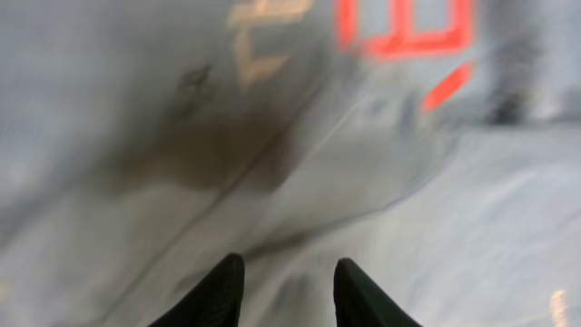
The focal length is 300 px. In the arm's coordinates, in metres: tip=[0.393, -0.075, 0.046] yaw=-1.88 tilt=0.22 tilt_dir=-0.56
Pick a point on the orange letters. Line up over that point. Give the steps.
Orange letters: at (405, 36)
Going straight down, the gripper lands at: (284, 206)
Offset right in the picture ~ 0.053 m
Offset up in the picture ~ 0.079 m
Picture right, in the arm's axes = (cos(yaw), sin(yaw)) = (cos(-1.88), sin(-1.88)) = (-0.304, -0.953)
Picture up, in the arm's axes = (-sin(yaw), cos(yaw)) = (0.953, -0.304)
Move = offset right * picture right + offset up * picture up = 0.053 * (-0.304, -0.953) + 0.079 * (0.953, -0.304) = (0.059, -0.075) m
Target = tip + move = (0.393, -0.075) + (0.059, -0.075) = (0.452, -0.150) m
Distance to move = sqrt(0.059**2 + (-0.075)**2) = 0.095 m
Lined up before the move (within 0.02 m)? 0.095 >= 0.02, so no
